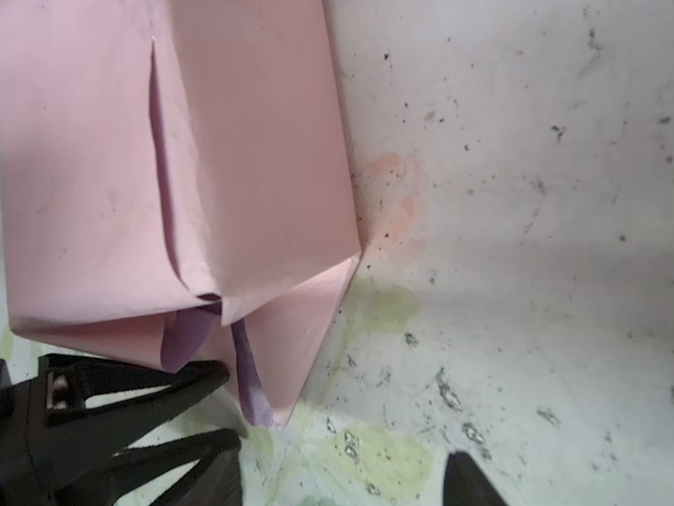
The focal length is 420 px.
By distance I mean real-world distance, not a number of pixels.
[INFO] Euclidean the spot at (332, 235)–the spot at (457, 58): 7.4 cm
[INFO] the spot at (415, 7) → the spot at (268, 274) length: 10.8 cm
[INFO] camera-to-spot at (268, 274) distance: 12.6 cm
